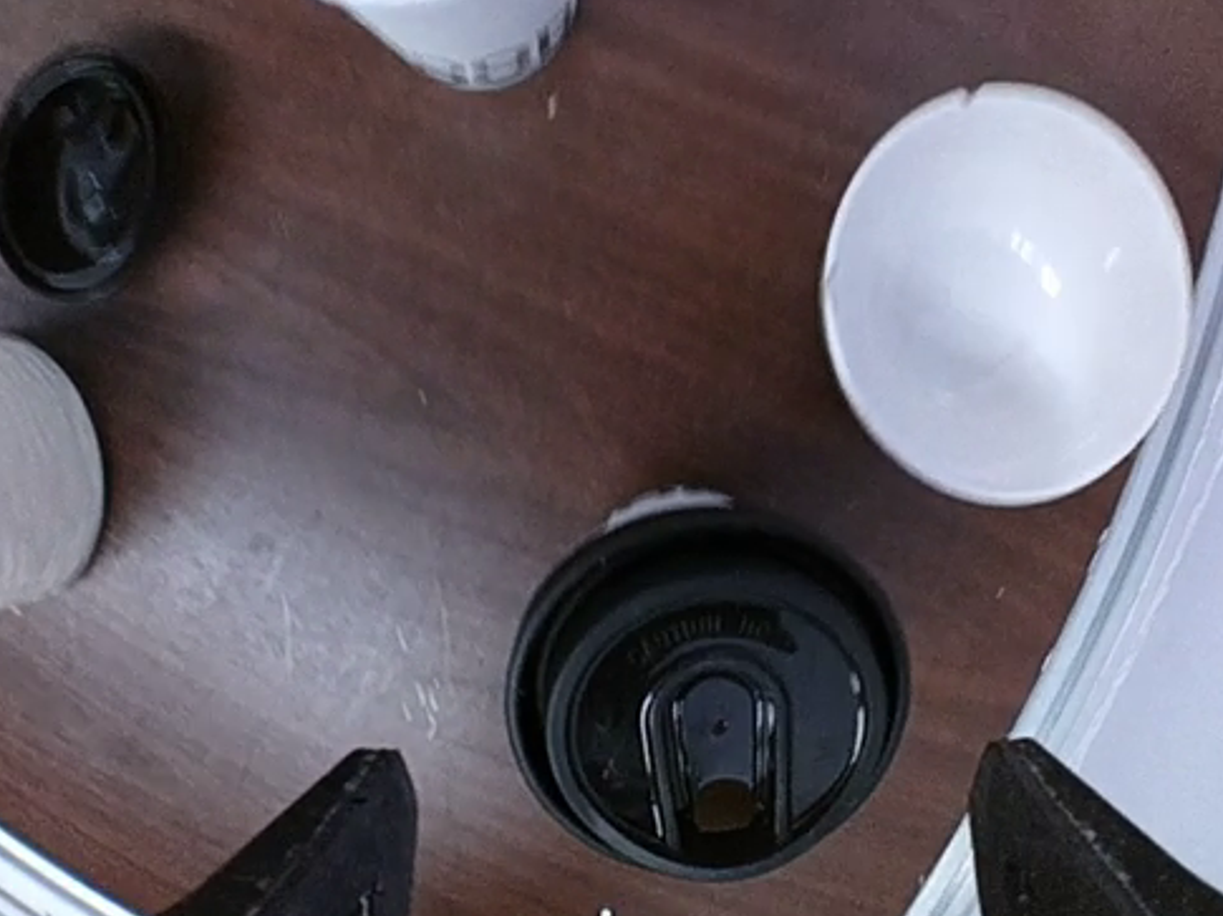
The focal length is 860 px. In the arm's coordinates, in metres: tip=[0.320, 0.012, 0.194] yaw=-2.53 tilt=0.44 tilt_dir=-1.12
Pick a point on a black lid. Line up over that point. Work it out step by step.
Black lid: pixel (707, 690)
Spot straight below the gripper: (666, 630)
Error right in the image ≈ 0.007 m
Error up in the image ≈ -0.012 m
Image right, in the arm's axes = (cos(yaw), sin(yaw)) = (cos(-2.53), sin(-2.53)) = (-0.819, -0.574)
Image up, in the arm's axes = (-sin(yaw), cos(yaw)) = (0.574, -0.819)
Move = error right × image right + error up × image up = 0.007 × (-0.819, -0.574) + (-0.012) × (0.574, -0.819) = (-0.013, 0.006) m
Target = tip + move = (0.320, 0.012) + (-0.013, 0.006) = (0.307, 0.018) m
Distance to move = √((-0.013)² + 0.006²) = 0.014 m
Lined up before moving (within 0.02 m)? 0.014 < 0.02, so yes
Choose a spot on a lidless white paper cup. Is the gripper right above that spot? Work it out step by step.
Lidless white paper cup: pixel (1009, 283)
Spot straight below the gripper: (666, 630)
Error right in the image ≈ 0.121 m
Error up in the image ≈ 0.075 m
Image right, in the arm's axes = (cos(yaw), sin(yaw)) = (cos(-2.53), sin(-2.53)) = (-0.819, -0.574)
Image up, in the arm's axes = (-sin(yaw), cos(yaw)) = (0.574, -0.819)
Move = error right × image right + error up × image up = 0.121 × (-0.819, -0.574) + 0.075 × (0.574, -0.819) = (-0.056, -0.131) m
Target = tip + move = (0.320, 0.012) + (-0.056, -0.131) = (0.264, -0.119) m
Distance to move = √((-0.056)² + (-0.131)²) = 0.142 m
Lined up (within 0.02 m)? 0.142 ≥ 0.02, so no
